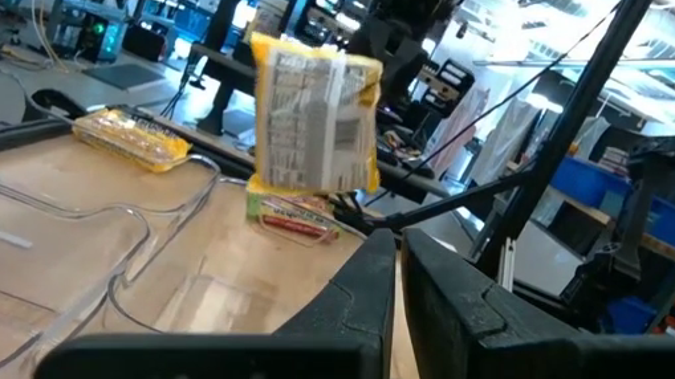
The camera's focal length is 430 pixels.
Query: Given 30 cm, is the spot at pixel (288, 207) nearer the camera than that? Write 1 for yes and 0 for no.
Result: 0
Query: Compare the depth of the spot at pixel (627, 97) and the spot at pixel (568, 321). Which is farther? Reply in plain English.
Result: The farther one is the spot at pixel (627, 97).
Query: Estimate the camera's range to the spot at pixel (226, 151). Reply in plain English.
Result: Estimated at 82.0 cm.
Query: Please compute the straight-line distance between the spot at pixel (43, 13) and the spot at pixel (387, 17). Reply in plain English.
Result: About 449.3 cm.
